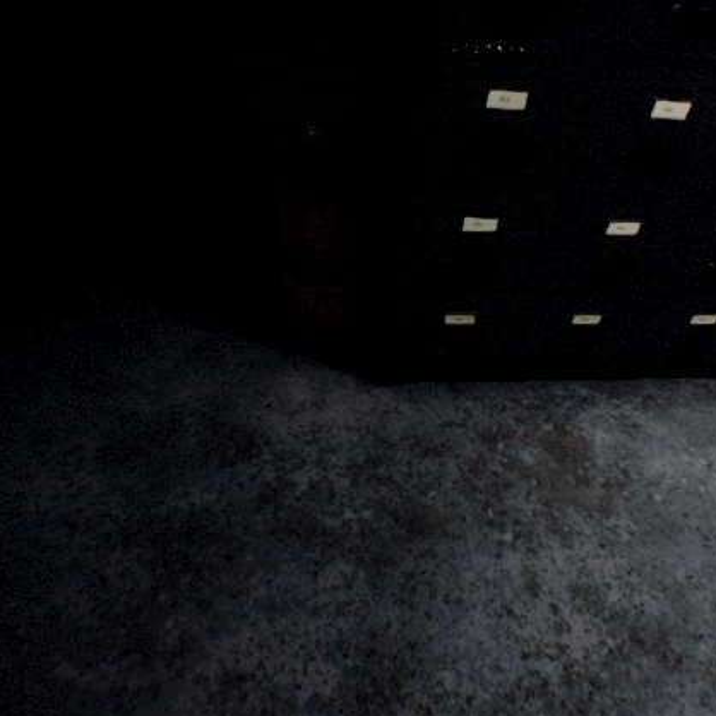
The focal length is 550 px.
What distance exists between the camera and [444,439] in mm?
1606

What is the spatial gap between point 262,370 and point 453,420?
0.62 meters

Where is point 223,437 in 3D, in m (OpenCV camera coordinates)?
(-0.37, 0.22, 1.58)

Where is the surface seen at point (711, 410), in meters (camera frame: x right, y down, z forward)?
(1.16, 0.17, 1.73)

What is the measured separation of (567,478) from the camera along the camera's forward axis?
1.52m

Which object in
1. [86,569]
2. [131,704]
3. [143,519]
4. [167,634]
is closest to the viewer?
[131,704]

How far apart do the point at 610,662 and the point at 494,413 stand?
696 mm

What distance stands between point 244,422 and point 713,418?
57.8 inches

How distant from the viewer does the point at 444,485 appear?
149 centimetres

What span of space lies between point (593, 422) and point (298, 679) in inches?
42.6

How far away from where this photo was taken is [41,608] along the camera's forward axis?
1250mm

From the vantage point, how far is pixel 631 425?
1.67m

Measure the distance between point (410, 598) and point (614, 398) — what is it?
951mm

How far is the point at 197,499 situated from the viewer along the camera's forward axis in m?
1.44

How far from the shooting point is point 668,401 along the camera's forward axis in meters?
1.75

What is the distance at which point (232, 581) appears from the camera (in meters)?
1.30

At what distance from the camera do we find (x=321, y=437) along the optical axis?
159 cm

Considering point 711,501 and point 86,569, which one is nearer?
point 86,569

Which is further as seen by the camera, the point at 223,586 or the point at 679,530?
the point at 679,530

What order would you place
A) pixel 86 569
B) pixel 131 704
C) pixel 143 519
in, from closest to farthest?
pixel 131 704
pixel 86 569
pixel 143 519

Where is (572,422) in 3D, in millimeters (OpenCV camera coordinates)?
(671, 195, 1670)

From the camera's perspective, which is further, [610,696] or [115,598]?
[115,598]

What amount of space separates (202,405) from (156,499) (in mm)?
314
